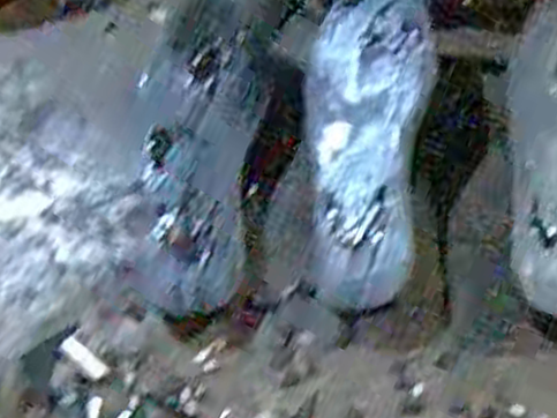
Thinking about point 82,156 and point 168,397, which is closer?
point 168,397

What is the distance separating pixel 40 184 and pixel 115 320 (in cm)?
14.1

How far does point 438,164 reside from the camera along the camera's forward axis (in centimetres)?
63.0

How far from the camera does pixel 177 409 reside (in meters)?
0.603

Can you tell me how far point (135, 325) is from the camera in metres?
0.646

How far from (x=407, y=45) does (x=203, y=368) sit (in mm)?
278

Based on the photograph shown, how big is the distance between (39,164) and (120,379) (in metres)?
0.202

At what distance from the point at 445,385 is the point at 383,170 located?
15.5 centimetres

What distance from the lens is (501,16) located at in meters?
0.686

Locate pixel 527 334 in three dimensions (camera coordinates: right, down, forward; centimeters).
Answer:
(16.5, 8.3, 58.8)

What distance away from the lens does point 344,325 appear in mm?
611

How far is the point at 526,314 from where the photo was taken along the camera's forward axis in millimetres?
593

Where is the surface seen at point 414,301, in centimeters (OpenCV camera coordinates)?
(9.2, 6.3, 60.5)

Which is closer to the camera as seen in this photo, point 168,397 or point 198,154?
point 168,397

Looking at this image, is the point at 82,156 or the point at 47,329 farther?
the point at 82,156

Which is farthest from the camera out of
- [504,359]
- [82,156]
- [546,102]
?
[82,156]

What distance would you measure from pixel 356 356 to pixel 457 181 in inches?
5.52

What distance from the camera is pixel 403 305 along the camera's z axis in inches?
23.79

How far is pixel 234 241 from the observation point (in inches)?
25.45

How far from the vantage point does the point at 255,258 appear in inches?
25.19

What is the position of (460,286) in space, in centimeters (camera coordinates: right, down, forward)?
(12.3, 5.3, 60.4)

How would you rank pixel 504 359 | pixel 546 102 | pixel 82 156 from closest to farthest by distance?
pixel 504 359, pixel 546 102, pixel 82 156

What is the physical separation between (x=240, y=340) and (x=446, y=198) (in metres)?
0.173
